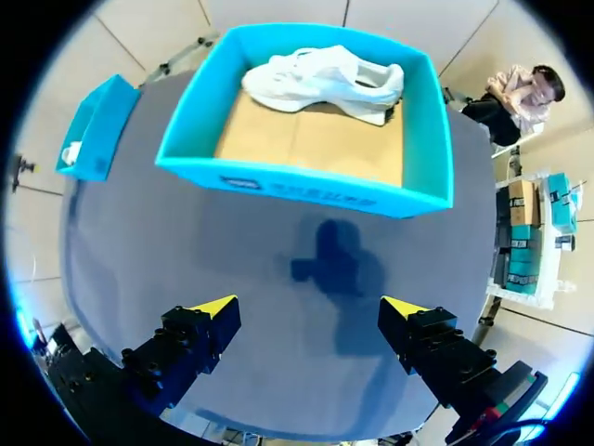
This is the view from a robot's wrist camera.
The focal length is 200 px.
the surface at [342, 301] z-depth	31.8 cm
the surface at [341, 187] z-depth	20.1 cm
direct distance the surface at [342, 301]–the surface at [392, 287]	9.5 cm
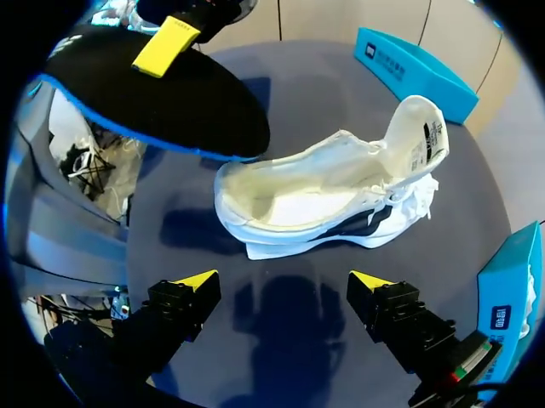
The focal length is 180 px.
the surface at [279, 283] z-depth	20.5 cm
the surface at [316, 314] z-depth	19.0 cm
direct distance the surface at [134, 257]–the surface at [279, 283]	24.8 cm
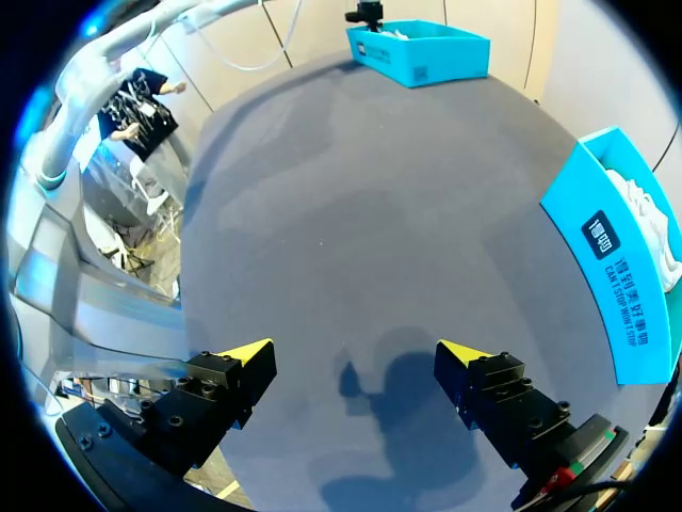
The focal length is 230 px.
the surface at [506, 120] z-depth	33.6 cm
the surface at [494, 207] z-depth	27.7 cm
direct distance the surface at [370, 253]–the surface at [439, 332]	13.2 cm
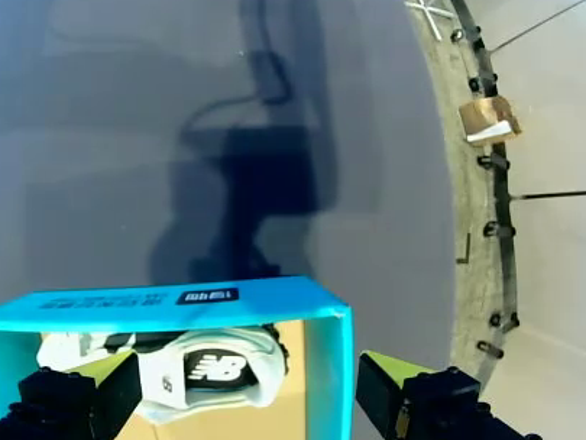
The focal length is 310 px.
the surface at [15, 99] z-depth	28.4 cm
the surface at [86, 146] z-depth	31.1 cm
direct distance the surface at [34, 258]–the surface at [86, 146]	16.5 cm
